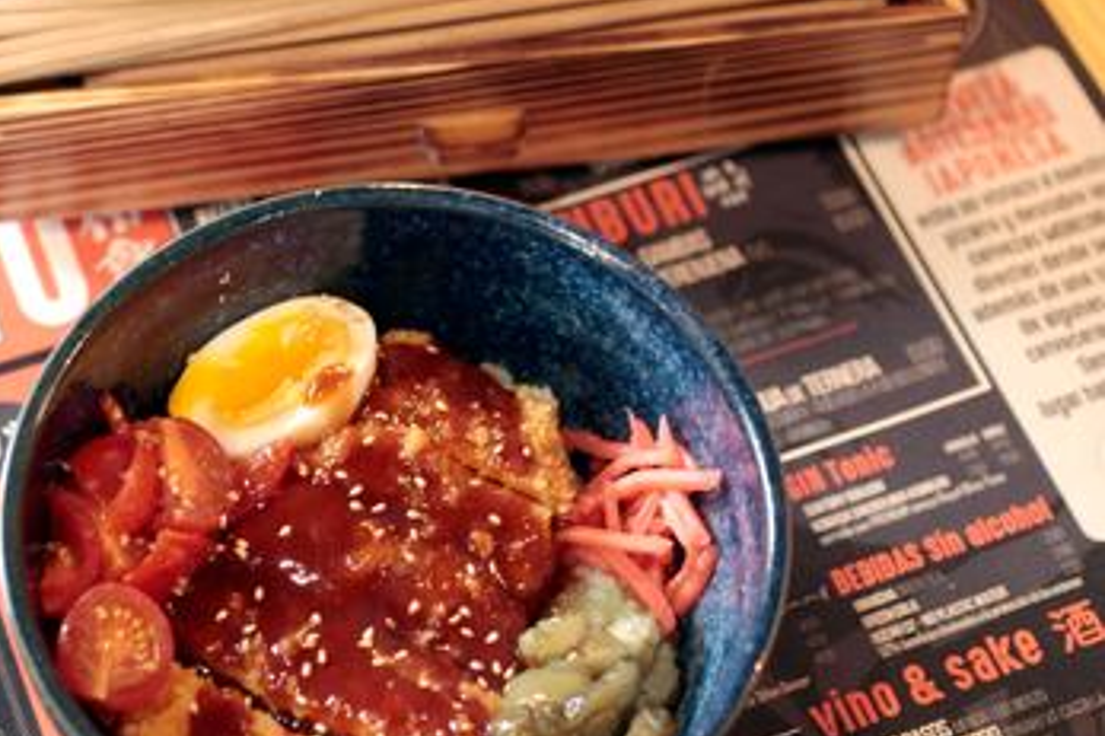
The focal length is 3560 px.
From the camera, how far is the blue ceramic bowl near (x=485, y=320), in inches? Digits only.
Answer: 32.4
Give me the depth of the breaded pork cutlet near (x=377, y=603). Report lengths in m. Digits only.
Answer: 0.775
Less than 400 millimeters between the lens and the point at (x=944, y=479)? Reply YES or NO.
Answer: NO
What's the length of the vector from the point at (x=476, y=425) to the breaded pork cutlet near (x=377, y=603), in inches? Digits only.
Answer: 2.1
